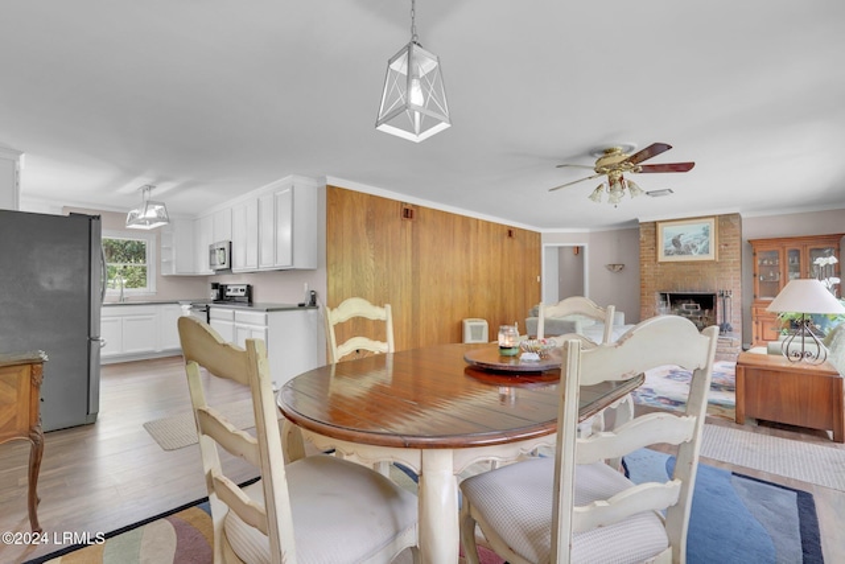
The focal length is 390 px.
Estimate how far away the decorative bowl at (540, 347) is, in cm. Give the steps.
Edges: (519, 348), (555, 346)
True size ~ 16.7 cm
Size in pixels = sqrt((555 - 519)**2 + (348 - 346)**2) = 36 px
Distance = focal length * true size / size in pixels = 390 * 16.7 / 36 = 180.9 cm
